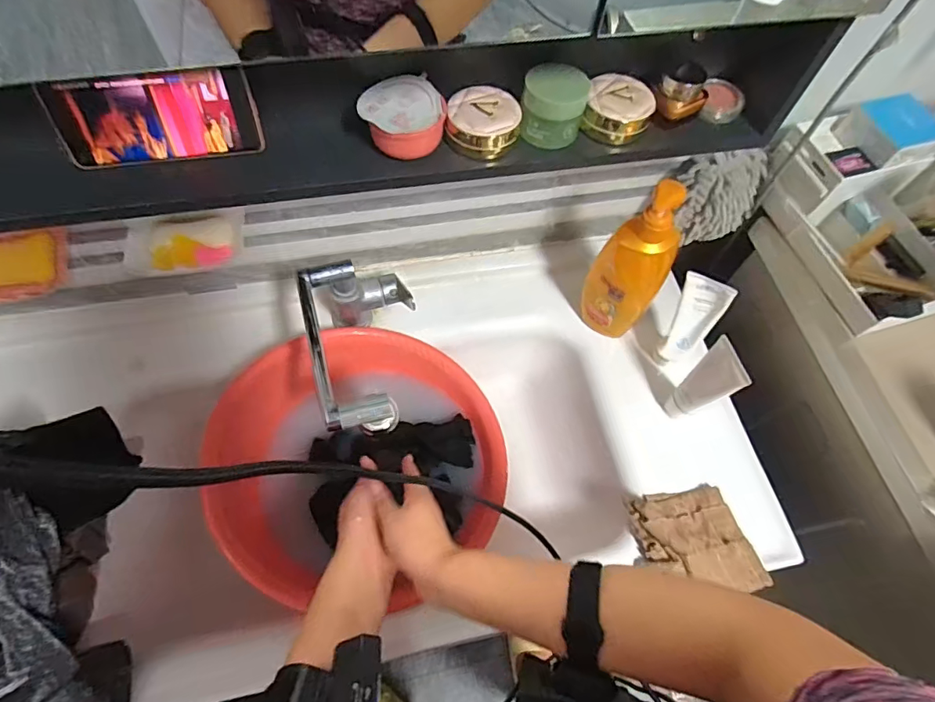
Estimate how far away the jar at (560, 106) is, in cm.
48.4
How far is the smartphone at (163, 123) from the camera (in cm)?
44.8
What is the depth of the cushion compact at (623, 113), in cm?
51.0
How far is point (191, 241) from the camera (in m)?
0.560
